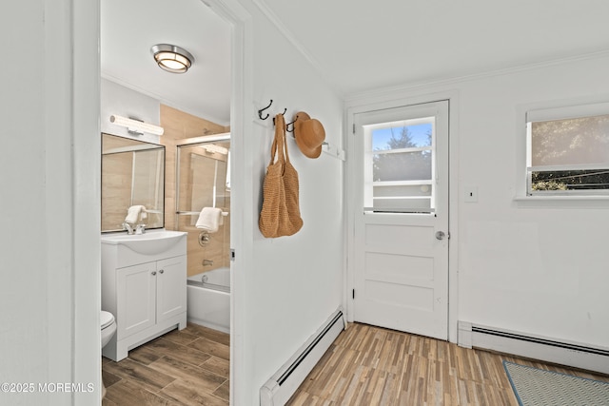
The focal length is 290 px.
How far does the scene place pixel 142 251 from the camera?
2.18 metres

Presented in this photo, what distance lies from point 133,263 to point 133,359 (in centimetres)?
68

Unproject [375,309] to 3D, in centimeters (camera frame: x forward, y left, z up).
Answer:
(266, -66, -99)

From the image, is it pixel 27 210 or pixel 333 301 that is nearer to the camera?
pixel 27 210

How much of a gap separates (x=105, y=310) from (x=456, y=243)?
2.74 metres

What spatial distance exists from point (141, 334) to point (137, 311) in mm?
187

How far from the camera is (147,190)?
2662 millimetres

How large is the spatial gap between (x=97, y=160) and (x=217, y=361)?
1.81 meters

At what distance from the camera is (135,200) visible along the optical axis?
2549mm

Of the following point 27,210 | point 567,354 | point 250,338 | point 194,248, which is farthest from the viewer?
point 194,248

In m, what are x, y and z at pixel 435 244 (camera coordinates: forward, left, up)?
(2.42, -1.11, -0.35)

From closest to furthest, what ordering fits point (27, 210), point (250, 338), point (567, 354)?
point (27, 210) < point (250, 338) < point (567, 354)

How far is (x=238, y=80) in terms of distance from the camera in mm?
1352

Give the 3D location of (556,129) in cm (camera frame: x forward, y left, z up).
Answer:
(206, -181, 53)

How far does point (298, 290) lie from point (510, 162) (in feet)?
6.07

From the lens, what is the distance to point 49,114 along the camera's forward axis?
0.68 meters

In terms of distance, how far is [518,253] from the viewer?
216 cm

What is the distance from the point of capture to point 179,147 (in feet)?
9.66

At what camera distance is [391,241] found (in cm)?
259

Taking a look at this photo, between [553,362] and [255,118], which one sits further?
[553,362]

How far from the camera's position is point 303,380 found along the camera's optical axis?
1.85 m

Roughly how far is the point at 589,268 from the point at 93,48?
2.94m

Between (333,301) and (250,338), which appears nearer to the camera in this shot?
(250,338)
